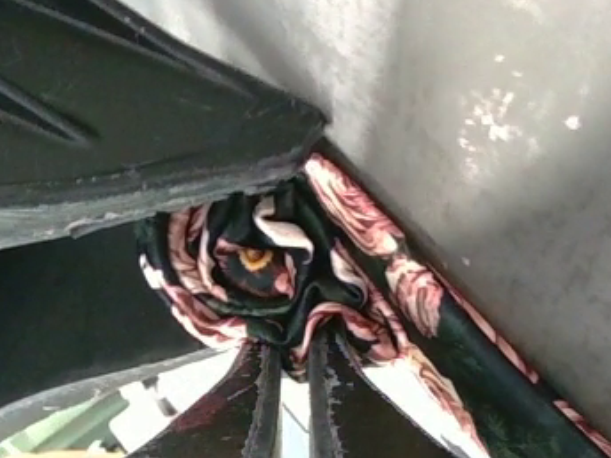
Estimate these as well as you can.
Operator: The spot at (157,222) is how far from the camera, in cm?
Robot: Close to 13.9 centimetres.
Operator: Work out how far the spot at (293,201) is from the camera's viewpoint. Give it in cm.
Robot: Somewhere near 13.0 centimetres.
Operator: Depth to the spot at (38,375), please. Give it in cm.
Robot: Maybe 15.6 centimetres.
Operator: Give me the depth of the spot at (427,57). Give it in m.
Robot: I'd say 0.084 metres.
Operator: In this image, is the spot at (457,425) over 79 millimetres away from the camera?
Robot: yes
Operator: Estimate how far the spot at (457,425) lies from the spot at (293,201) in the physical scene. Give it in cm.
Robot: About 5.0 centimetres, straight-line.
